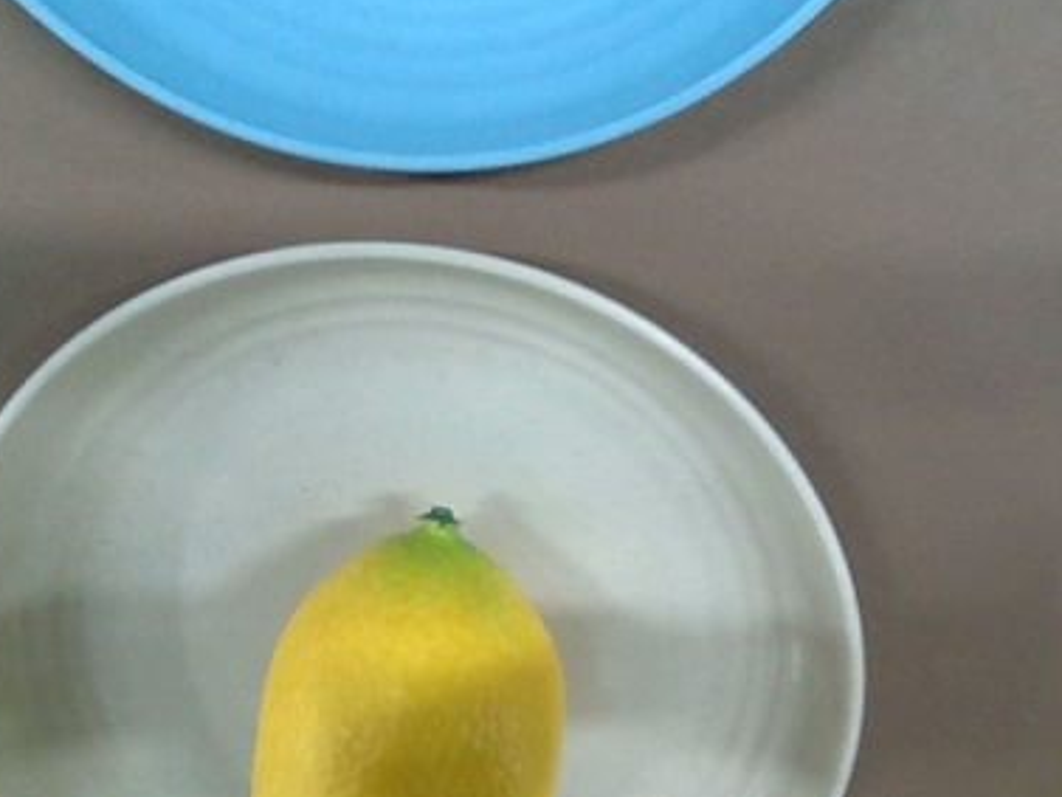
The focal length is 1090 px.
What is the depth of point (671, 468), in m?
0.22
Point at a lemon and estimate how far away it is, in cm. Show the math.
Pixel: (409, 728)
Opposite edges: (259, 714), (559, 748)
Size in the image = √((559 - 259)² + (748 - 714)²) = 302 px
Real size ≈ 5.5 cm
Depth = focal length × real size / size in the image = 1090 × 5.5 / 302 = 19.9 cm
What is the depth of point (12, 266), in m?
0.22
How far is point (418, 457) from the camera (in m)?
0.23
